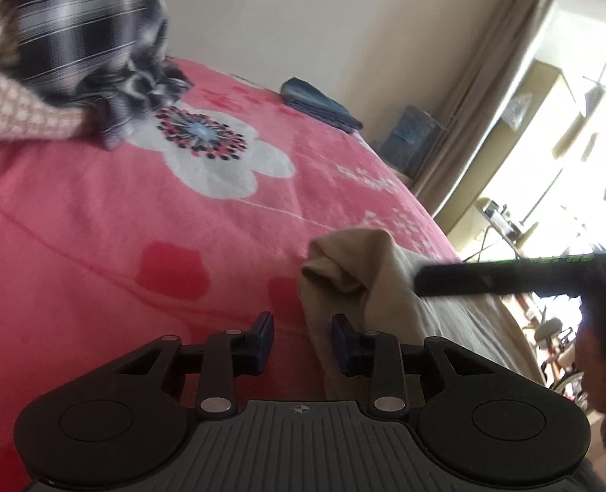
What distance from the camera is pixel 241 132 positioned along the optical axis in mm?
393

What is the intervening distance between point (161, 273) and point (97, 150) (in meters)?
0.141

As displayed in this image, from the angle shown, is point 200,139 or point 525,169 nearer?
point 200,139

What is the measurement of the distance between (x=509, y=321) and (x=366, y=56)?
1.631 meters

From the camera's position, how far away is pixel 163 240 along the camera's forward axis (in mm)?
179

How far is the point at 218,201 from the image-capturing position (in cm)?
24.8

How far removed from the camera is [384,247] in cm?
16.3

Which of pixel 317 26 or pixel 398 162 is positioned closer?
pixel 317 26

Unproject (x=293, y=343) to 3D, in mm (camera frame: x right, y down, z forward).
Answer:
(-6, 60, 175)

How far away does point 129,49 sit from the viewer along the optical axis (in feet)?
0.607

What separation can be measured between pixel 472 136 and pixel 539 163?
0.788 meters

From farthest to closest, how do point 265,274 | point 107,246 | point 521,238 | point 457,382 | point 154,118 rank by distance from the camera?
point 521,238 > point 154,118 > point 265,274 > point 107,246 > point 457,382

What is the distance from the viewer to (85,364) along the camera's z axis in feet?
0.312

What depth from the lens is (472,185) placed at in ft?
5.375

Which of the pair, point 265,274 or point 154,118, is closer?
point 265,274

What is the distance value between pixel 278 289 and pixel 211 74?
695 mm

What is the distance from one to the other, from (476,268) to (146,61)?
363 millimetres

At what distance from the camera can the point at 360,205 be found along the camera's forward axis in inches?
15.38

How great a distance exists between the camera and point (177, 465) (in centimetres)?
3.9

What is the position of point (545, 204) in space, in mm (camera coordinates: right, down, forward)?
(1958, -352, 1762)

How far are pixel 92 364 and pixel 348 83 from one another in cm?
173.8

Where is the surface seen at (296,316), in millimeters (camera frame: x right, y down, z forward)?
(-4, 47, 194)

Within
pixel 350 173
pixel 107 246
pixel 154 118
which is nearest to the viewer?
pixel 107 246
